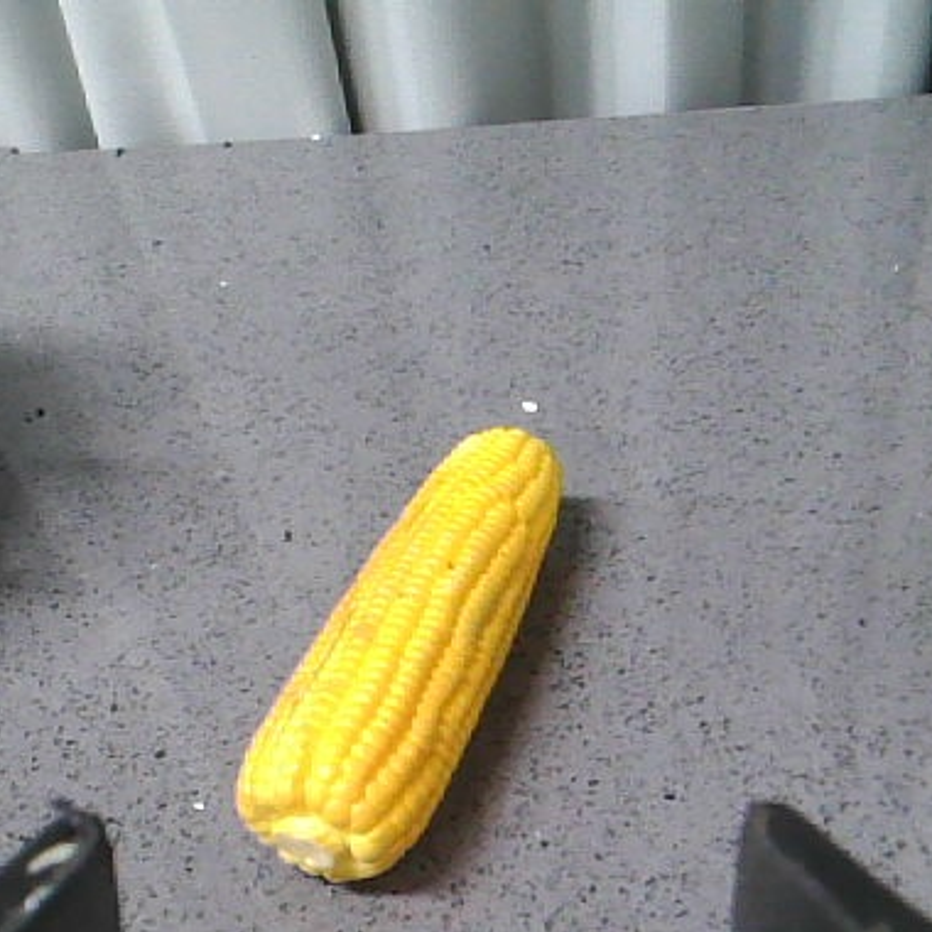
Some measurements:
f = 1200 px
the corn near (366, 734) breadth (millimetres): 48
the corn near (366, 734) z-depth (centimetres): 29.5
